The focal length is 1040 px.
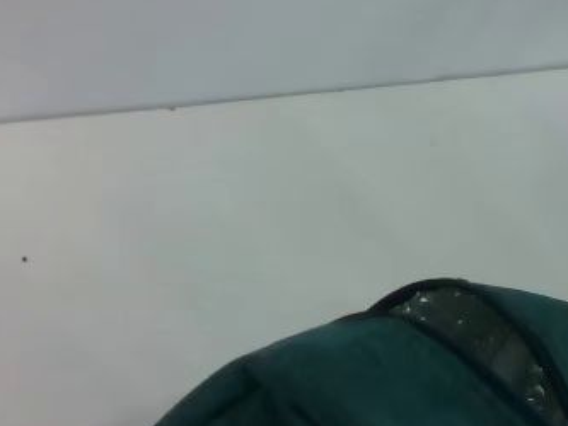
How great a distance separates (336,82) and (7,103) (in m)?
0.215

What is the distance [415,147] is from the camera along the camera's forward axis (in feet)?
1.998

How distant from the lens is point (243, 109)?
0.545 m

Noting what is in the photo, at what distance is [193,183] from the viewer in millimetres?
486

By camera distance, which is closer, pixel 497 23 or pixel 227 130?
pixel 227 130

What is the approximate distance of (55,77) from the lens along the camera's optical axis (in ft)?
1.458

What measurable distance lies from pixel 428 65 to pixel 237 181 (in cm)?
20.1

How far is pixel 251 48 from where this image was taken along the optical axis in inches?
20.30

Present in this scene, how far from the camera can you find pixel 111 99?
48.1cm

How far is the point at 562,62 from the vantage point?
79.2 cm

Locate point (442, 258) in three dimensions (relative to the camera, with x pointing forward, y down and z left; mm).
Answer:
(548, 24, -84)

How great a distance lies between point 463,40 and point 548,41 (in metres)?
0.117

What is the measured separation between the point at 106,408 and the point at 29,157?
0.403ft

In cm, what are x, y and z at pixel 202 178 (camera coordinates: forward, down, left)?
(49.2, -1.6, 3.8)

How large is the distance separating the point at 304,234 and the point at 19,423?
189mm

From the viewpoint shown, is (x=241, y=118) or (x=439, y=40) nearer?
(x=241, y=118)

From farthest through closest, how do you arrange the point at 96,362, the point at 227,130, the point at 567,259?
the point at 567,259 → the point at 227,130 → the point at 96,362

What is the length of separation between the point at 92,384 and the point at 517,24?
16.59 inches

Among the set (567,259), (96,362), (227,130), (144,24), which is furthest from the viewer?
(567,259)

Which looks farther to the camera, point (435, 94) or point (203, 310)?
point (435, 94)

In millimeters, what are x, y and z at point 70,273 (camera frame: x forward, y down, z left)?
(411, 24, 82)

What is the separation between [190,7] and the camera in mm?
460

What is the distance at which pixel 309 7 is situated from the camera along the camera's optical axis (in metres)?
0.518
